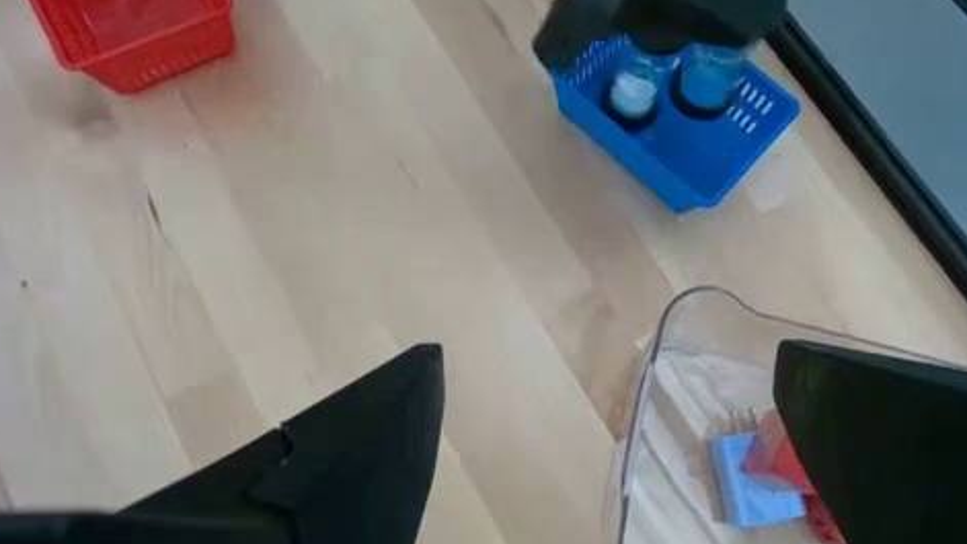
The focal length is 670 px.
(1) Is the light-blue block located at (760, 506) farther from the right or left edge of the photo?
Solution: Left.
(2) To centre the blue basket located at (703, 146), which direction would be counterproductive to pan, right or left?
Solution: Left.
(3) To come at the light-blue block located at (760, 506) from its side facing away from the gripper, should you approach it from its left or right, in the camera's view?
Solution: Right.
